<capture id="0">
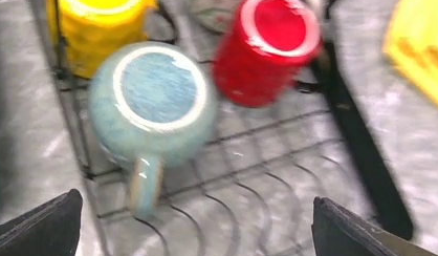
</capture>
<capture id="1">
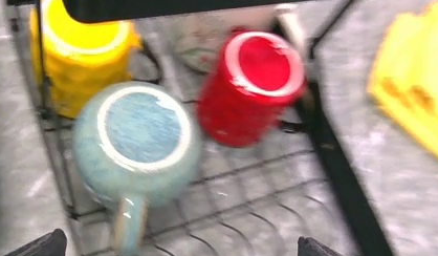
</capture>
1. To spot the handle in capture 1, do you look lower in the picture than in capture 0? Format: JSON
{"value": "yes"}
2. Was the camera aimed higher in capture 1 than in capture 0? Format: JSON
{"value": "yes"}
